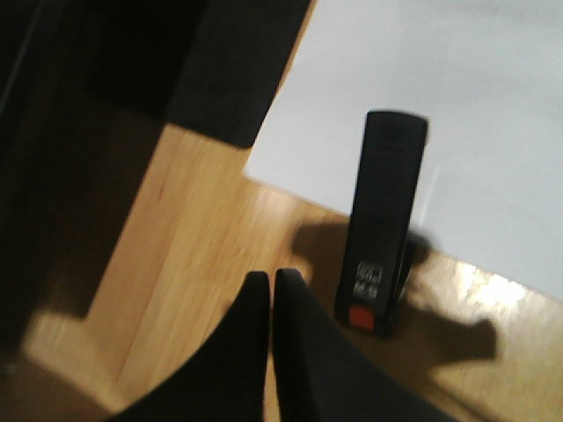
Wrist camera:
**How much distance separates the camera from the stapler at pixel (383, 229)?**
24.0 cm

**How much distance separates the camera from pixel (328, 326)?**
8.7 cm

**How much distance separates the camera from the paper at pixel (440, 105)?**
30.3 cm

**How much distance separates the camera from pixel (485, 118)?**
29.1 cm

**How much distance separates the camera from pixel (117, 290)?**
37.9 cm

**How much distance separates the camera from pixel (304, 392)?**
6.5 cm

